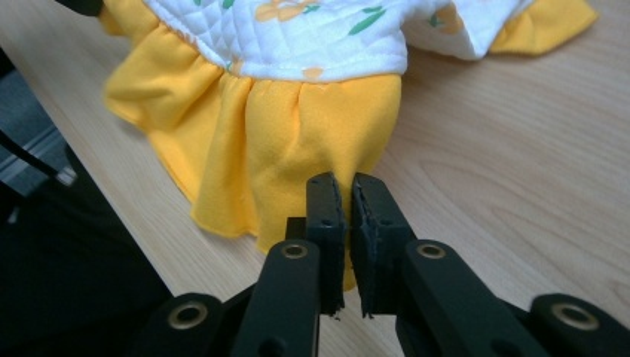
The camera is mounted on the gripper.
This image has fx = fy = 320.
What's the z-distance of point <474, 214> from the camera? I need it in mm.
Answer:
150 millimeters.
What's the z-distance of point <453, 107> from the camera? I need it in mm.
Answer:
179 millimeters.
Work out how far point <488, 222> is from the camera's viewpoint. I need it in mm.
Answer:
147 millimeters.
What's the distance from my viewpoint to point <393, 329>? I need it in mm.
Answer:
134 millimeters.
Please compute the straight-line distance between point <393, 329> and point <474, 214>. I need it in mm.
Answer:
64 millimeters.
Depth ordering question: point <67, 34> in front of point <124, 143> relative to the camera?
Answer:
No.
